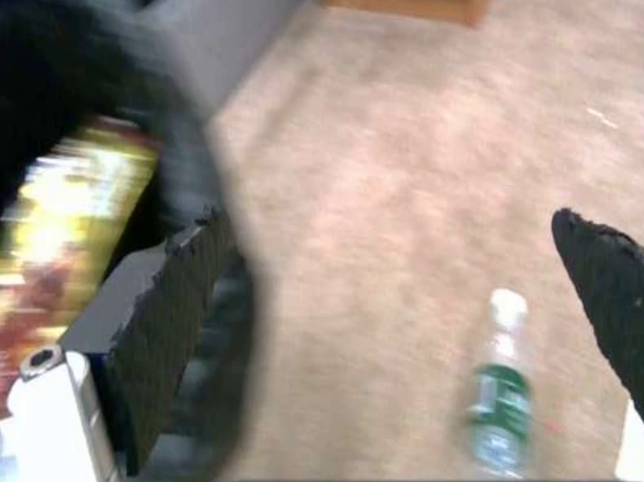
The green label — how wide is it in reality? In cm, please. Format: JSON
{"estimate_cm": 5.2}
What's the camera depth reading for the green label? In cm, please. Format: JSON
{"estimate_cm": 37.7}
